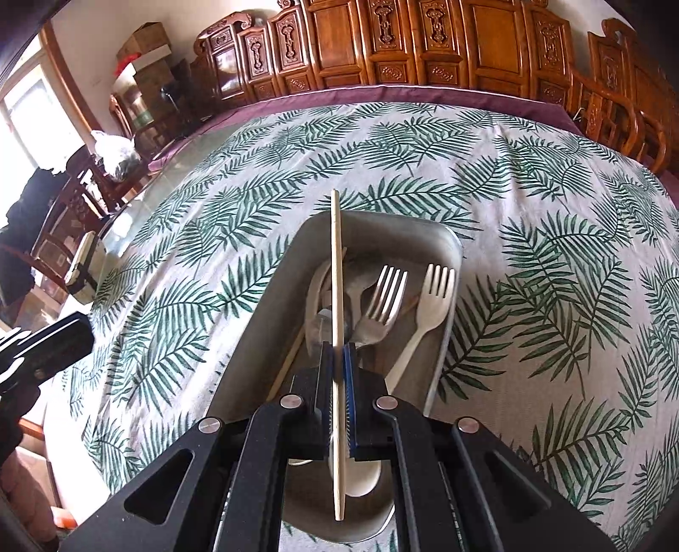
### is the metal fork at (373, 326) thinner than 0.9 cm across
No.

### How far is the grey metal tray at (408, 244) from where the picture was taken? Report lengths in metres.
Around 0.195 m.

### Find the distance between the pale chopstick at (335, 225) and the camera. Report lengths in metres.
Around 0.168 m.

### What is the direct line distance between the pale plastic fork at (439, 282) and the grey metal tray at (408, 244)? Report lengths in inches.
Around 1.5 in.

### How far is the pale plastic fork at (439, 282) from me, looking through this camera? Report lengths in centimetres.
Around 18.6 cm.

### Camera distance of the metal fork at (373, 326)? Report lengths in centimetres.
Around 18.6 cm.

